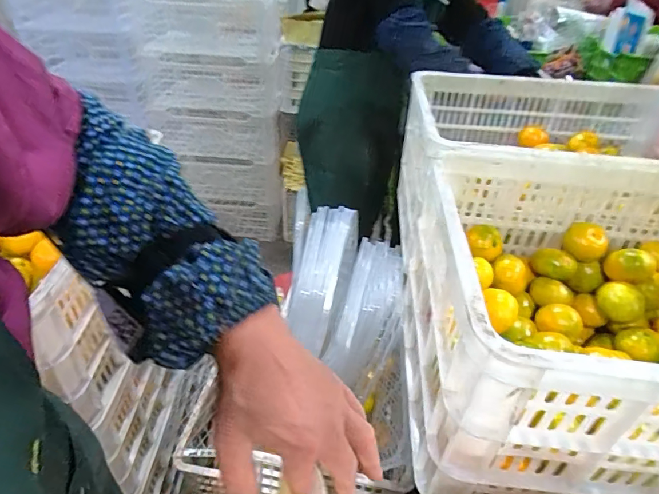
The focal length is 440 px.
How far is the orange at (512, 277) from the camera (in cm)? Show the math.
Edge pixels: (513, 254), (513, 295)
True span ≈ 6.6 cm
Apparent span = 295 − 254 = 41 px
Depth = focal length × true span / apparent span = 440 × 6.6 / 41 = 70.8 cm
